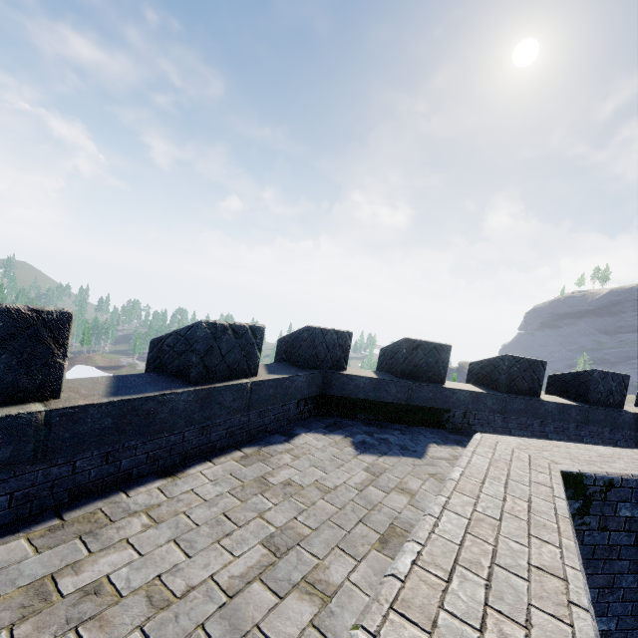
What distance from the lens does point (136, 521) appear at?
319 cm

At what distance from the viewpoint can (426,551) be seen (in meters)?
1.99

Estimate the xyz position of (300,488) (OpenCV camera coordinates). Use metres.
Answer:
(-0.25, 2.29, 4.30)

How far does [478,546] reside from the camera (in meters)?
2.13

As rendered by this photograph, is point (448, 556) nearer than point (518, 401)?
Yes

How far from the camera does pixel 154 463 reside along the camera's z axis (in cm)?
401

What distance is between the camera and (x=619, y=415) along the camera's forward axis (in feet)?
29.7

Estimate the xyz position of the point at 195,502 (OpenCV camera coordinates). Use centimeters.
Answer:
(-140, 210, 364)

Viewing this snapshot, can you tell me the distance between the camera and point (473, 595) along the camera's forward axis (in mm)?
1720

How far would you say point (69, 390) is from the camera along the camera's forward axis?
352cm

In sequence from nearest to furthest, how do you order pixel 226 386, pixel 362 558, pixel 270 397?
pixel 362 558 → pixel 226 386 → pixel 270 397

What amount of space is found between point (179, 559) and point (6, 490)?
166 centimetres

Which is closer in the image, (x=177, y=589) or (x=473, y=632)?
(x=473, y=632)

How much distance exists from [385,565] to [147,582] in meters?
2.16

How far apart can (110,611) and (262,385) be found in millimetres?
3383

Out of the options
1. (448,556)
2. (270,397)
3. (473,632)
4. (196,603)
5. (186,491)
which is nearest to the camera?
(473,632)

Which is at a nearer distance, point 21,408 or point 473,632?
point 473,632

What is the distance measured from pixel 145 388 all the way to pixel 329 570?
2.91 meters

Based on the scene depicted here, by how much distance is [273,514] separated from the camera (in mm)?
3656

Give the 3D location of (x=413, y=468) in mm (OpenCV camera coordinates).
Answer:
(1627, 2573, 5508)

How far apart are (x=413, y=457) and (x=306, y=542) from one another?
3246 millimetres

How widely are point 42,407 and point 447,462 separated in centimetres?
616

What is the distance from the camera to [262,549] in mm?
3123
